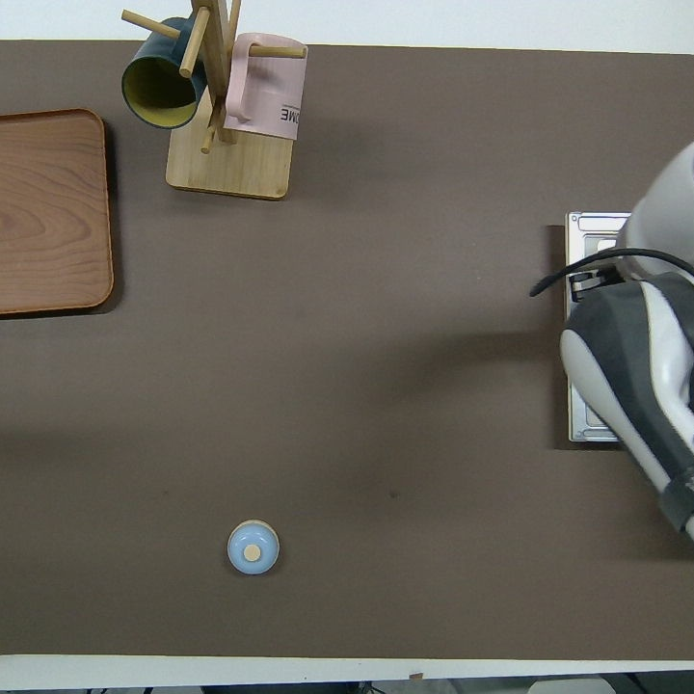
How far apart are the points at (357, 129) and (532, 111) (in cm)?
23.7
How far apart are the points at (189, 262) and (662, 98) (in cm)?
67.0
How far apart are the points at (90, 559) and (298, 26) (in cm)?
74.9
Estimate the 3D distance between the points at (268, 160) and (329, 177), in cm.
8.4
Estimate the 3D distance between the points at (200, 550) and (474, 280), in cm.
49.3
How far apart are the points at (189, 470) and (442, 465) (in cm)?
32.3
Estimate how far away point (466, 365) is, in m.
0.85
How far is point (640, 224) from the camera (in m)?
0.47
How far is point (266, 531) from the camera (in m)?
0.81
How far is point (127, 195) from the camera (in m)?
0.87
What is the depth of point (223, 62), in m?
0.67
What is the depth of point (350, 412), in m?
0.84
